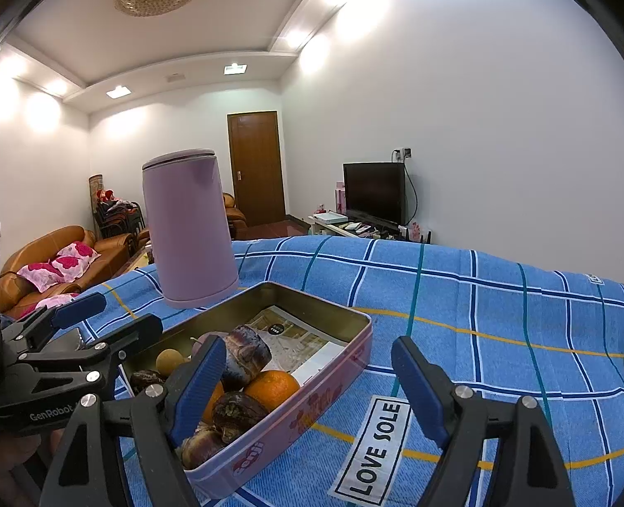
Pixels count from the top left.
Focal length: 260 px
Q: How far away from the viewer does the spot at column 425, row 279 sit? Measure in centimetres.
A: 30.5 cm
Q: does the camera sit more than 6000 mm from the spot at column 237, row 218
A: No
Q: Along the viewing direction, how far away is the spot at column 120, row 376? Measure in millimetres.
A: 191 mm
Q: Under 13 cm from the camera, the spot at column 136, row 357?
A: No
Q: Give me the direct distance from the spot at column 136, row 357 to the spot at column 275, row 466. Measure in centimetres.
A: 16.3 cm
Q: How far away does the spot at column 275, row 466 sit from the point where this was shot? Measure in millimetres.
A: 127 mm
